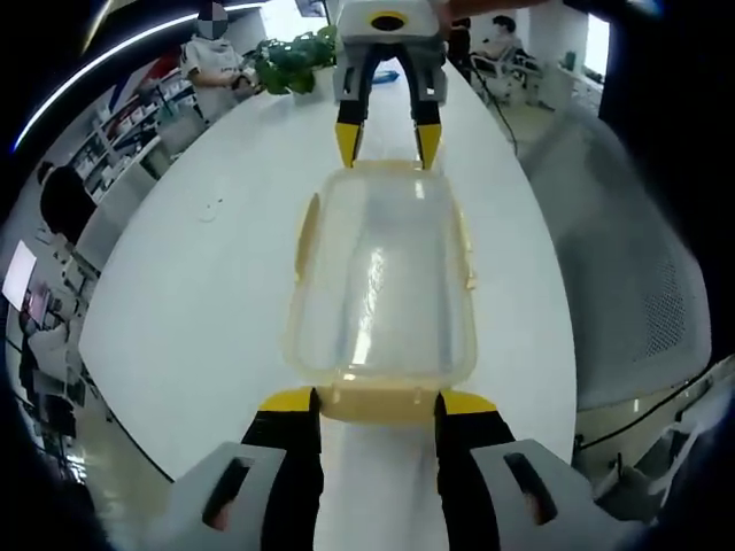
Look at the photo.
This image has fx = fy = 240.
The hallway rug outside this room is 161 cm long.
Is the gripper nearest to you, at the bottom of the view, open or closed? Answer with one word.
Open
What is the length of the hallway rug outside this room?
It's 161 cm long.
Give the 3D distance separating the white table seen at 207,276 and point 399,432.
34.4 centimeters.
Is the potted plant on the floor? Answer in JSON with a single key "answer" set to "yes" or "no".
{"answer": "no"}
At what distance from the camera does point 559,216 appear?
31.4 centimeters.
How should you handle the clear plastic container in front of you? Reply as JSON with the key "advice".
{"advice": "Hold it gently by the rim and keep it level, so the thin plastic doesn't bend or slip."}
